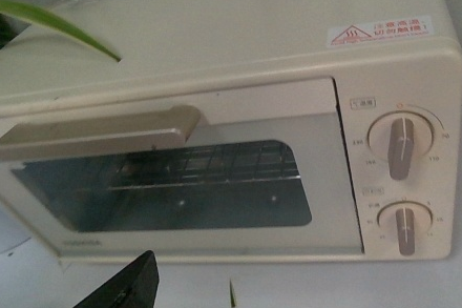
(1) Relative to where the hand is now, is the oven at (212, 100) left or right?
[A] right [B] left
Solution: [B] left
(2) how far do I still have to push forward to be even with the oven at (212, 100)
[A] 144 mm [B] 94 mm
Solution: [A] 144 mm
